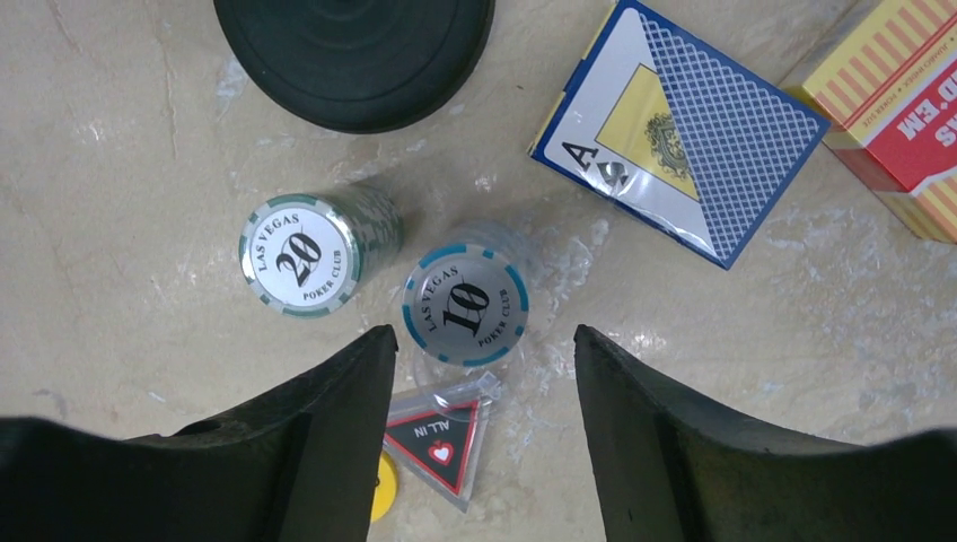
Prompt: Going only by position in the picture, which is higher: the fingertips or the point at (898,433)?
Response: The fingertips.

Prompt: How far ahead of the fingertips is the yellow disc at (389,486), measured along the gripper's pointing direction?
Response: About 0.9 centimetres.

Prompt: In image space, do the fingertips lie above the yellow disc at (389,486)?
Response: Yes.

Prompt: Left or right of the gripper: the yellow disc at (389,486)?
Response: Left.

